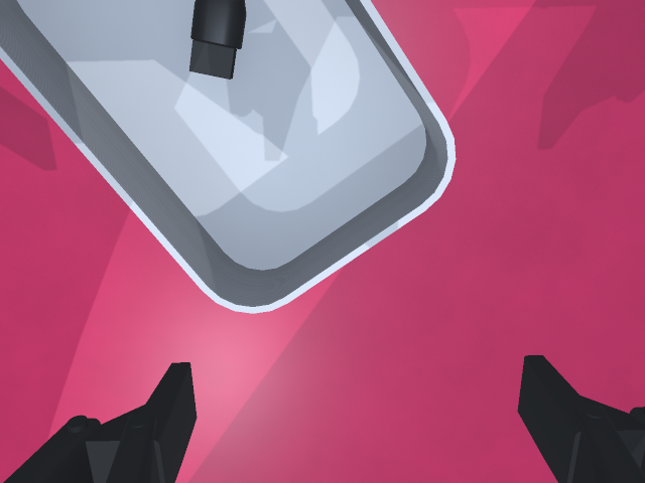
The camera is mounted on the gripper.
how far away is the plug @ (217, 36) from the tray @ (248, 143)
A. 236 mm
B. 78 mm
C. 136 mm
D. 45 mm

D

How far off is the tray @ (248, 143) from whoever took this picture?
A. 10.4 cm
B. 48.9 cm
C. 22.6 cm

C

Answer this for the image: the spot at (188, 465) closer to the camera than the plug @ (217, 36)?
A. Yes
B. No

B

